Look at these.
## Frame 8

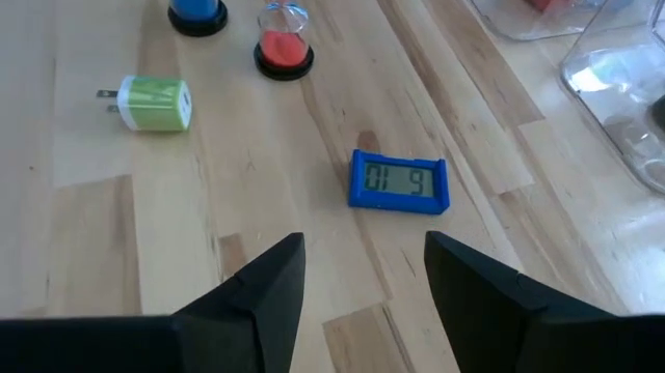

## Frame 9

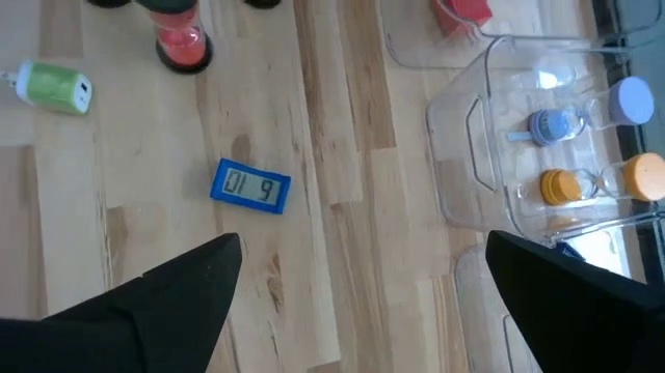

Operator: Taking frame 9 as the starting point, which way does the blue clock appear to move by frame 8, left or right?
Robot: Right
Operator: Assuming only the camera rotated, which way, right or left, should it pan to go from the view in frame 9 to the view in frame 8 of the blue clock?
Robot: Left
